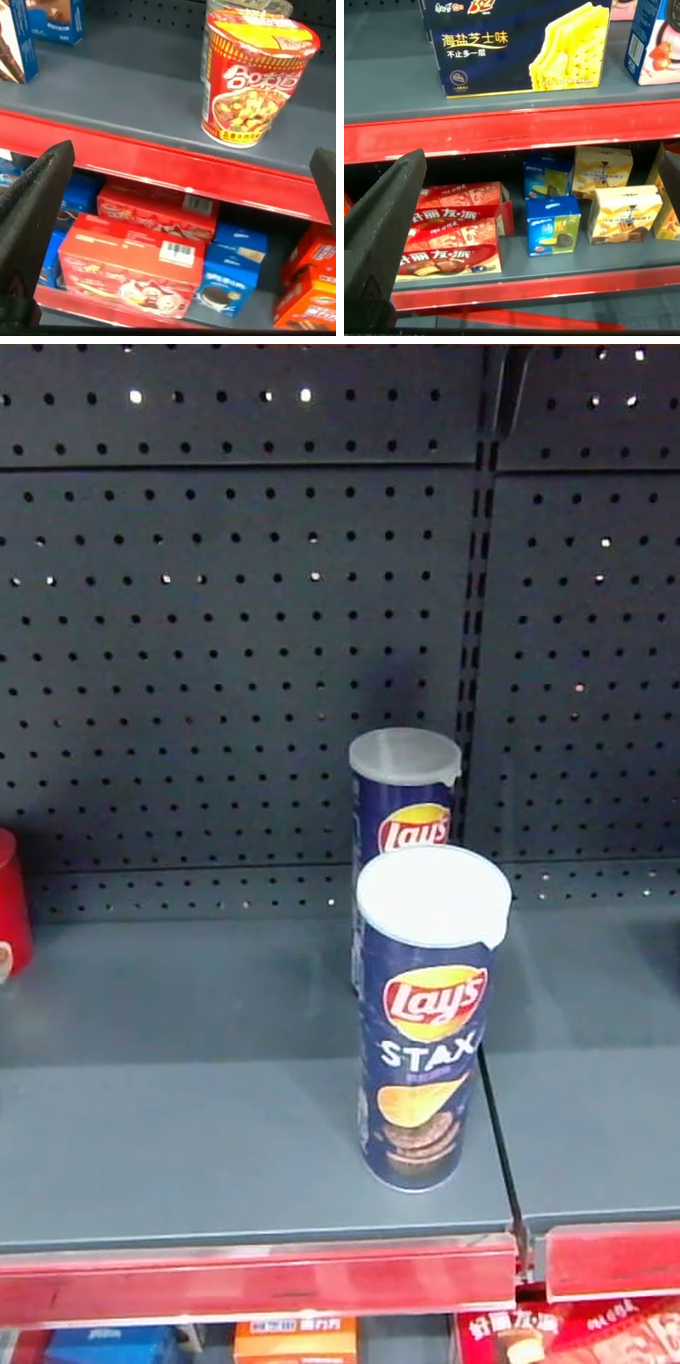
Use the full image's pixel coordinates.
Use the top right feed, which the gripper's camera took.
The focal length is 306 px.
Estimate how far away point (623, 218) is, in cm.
53.8
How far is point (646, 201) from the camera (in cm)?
51.6
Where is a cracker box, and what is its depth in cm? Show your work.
Pixel: (515, 42)
Edges: (434, 48), (604, 48)
Span in the image = 604 - 434 = 170 px
Physical span ~ 14.5 cm
Distance = focal length * physical span / span in the image = 306 * 14.5 / 170 = 26.1 cm
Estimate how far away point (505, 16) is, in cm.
23.6
